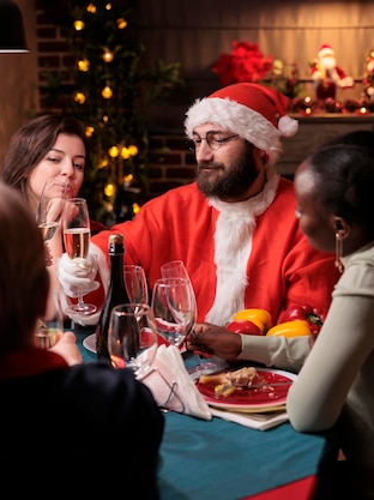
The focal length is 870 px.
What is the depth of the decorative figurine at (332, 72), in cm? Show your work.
Opposite edges: (322, 44), (351, 87)
Real span ≈ 30.3 cm
Apparent span = √((351 - 322)² + (87 - 44)²) = 52 px
Depth = focal length × real span / apparent span = 870 × 30.3 / 52 = 506.9 cm
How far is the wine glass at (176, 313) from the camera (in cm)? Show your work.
Opposite edges: (177, 277), (177, 347)
Real span ≈ 13.6 cm
Apparent span = 347 - 277 = 70 px
Depth = focal length × real span / apparent span = 870 × 13.6 / 70 = 169.0 cm
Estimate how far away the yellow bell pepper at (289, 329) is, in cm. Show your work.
Opposite edges: (266, 335), (311, 330)
Real span ≈ 9.8 cm
Apparent span = √((311 - 266)² + (335 - 330)²) = 45 px
Depth = focal length × real span / apparent span = 870 × 9.8 / 45 = 189.5 cm
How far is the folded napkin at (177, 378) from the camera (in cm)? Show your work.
Opposite edges: (161, 345), (201, 419)
Real span ≈ 15.6 cm
Apparent span = √((201 - 161)² + (419 - 345)²) = 84 px
Depth = focal length × real span / apparent span = 870 × 15.6 / 84 = 161.6 cm
